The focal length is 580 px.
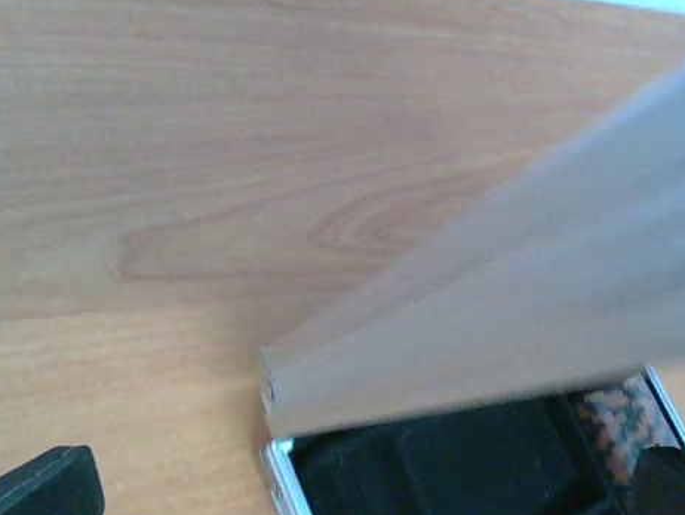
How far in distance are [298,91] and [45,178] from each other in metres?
0.14

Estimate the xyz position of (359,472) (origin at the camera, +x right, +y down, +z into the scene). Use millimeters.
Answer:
(7, 89, 238)

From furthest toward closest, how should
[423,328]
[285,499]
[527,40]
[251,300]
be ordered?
[527,40] > [251,300] > [285,499] > [423,328]

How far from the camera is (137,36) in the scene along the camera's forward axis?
1.009 feet

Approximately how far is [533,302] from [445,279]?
0.086 feet

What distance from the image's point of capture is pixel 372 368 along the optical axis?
165 millimetres

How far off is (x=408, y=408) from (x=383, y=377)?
0.44 inches

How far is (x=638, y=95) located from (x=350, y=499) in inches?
15.72

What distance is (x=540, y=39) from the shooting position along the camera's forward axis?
44.2 centimetres

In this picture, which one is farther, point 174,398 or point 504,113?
point 504,113

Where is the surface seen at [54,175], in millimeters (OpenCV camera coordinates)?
(-127, -36, 260)

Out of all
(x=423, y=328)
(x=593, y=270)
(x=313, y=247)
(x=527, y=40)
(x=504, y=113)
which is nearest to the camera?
(x=593, y=270)

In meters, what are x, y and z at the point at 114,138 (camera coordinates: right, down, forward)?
(-0.107, -0.056, 0.278)

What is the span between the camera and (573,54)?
0.45 m

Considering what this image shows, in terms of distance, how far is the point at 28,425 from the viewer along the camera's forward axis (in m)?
0.22

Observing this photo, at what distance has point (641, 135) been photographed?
0.10 m

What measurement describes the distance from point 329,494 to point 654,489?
0.16 m

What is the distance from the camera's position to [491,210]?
129 mm

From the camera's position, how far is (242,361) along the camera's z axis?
10.08 inches

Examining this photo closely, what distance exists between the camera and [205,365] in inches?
9.82

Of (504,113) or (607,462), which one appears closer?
(607,462)

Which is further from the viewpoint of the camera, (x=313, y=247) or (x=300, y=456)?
(x=313, y=247)

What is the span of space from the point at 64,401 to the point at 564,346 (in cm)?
19.1
